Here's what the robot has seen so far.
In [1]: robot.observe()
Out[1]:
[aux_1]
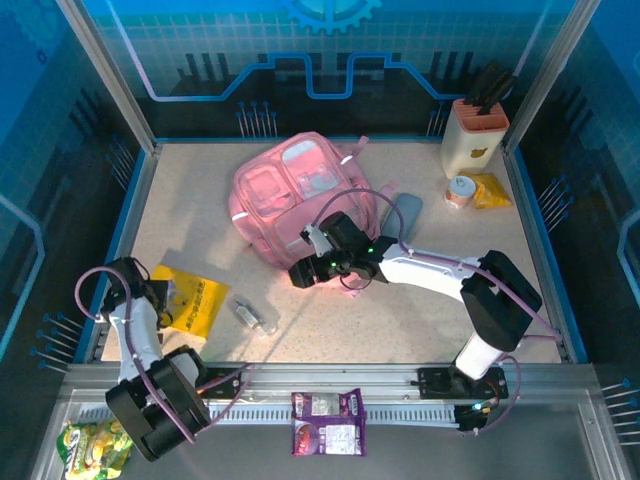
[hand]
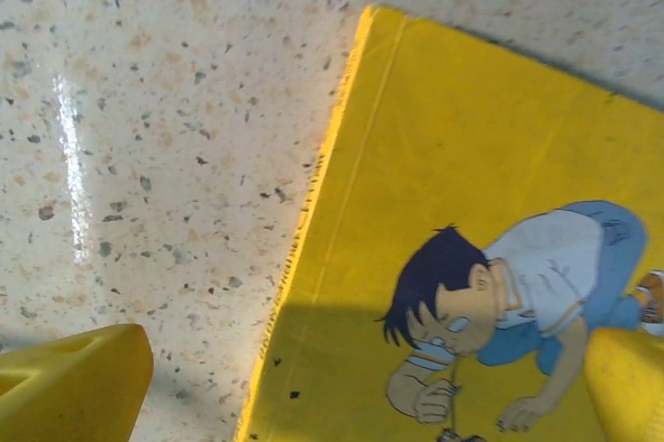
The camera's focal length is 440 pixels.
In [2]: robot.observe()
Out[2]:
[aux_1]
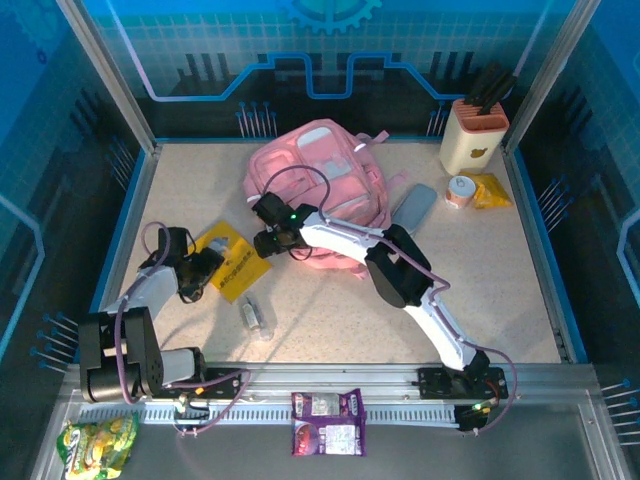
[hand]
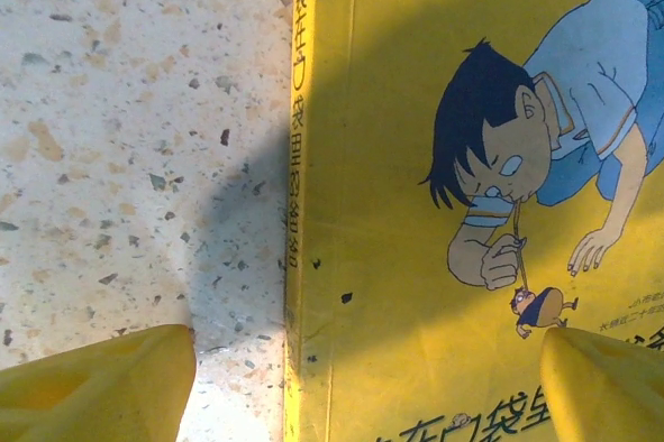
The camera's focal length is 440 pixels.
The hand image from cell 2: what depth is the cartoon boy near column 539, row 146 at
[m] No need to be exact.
0.11 m

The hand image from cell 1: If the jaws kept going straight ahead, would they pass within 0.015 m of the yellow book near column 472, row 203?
No

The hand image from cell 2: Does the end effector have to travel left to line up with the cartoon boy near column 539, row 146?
No

